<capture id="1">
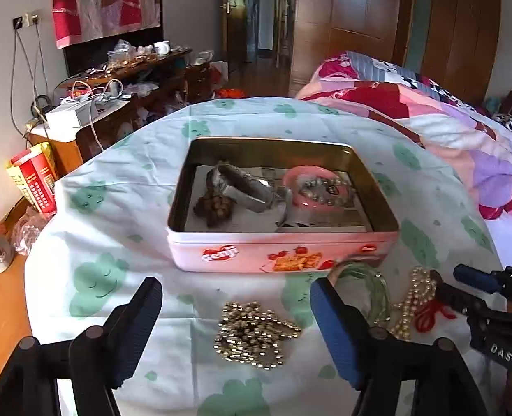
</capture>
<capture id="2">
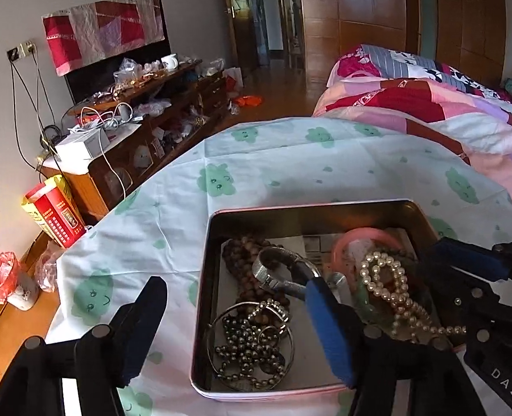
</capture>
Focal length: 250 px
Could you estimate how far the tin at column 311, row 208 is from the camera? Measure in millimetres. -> 218 mm
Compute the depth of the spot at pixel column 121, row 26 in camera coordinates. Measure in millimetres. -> 1024 mm
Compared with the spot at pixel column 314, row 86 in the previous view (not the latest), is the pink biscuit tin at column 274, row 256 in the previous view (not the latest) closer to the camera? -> yes
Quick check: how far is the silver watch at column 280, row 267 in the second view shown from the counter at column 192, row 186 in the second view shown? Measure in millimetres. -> 166 mm
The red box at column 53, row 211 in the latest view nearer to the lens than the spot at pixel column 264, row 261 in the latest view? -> no
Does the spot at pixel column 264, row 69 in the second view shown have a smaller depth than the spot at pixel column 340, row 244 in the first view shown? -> no
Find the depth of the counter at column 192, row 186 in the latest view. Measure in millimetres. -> 307 mm
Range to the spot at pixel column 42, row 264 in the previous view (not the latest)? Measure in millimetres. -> 174 mm
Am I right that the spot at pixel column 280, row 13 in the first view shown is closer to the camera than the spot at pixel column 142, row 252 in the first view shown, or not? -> no
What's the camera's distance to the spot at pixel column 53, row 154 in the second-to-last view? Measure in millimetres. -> 923 mm
